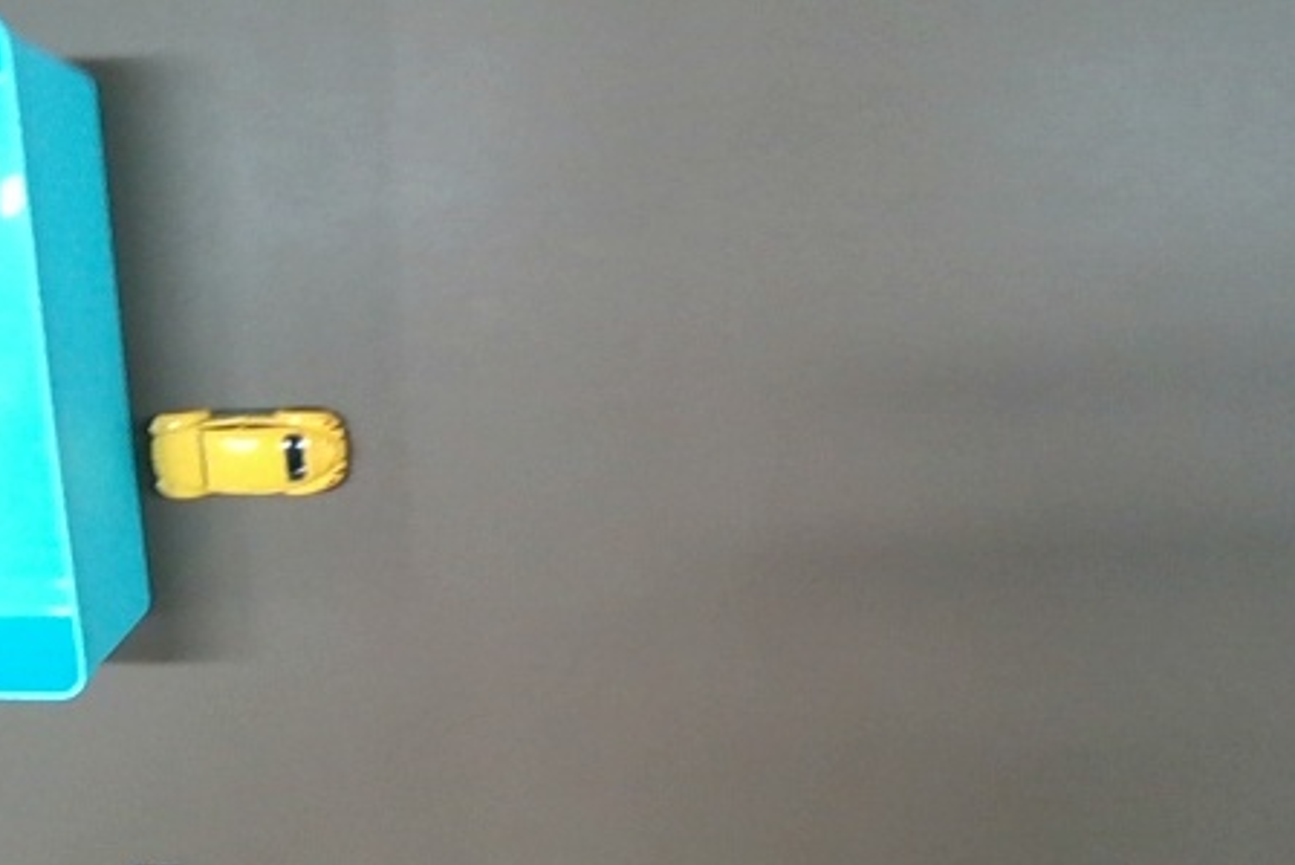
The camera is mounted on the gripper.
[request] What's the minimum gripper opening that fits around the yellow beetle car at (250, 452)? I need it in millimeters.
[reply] 43 millimeters
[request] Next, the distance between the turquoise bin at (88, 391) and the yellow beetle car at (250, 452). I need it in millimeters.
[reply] 85 millimeters
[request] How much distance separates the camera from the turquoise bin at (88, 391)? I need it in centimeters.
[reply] 57.1 centimeters
